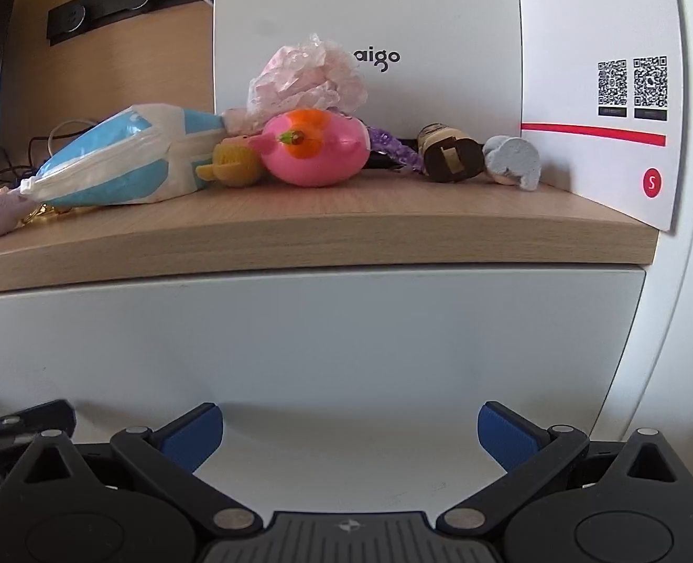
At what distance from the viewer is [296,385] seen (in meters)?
0.147

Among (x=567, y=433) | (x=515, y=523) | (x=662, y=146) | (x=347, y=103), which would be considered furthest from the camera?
(x=347, y=103)

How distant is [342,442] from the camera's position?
160mm

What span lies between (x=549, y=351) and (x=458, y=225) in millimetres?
71

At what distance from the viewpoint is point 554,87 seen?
0.629ft

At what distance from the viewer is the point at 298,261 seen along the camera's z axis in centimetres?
12.7

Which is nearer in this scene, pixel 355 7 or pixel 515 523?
pixel 515 523

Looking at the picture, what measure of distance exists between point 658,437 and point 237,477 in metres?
0.173

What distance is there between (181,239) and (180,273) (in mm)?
14

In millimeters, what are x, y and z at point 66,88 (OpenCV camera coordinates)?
(-551, -392, 553)

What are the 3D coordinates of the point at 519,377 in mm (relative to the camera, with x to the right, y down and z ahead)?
(74, 40, 152)

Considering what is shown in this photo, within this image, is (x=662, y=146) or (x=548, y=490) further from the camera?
(x=662, y=146)

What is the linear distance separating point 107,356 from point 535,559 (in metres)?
0.159

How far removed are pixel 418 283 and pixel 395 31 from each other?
18.4 cm

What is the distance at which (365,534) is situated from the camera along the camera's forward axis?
0.163 feet

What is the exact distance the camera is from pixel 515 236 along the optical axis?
0.418ft

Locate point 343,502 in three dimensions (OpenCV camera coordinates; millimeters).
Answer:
(-2, 113, 176)

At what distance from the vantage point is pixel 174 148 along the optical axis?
0.154 metres

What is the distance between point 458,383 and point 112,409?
0.503 feet

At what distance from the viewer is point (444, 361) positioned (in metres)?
0.146

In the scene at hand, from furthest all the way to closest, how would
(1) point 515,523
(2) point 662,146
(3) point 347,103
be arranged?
(3) point 347,103 > (2) point 662,146 > (1) point 515,523

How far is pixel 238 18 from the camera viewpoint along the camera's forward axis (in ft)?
0.680

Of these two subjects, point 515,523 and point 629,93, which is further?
point 629,93
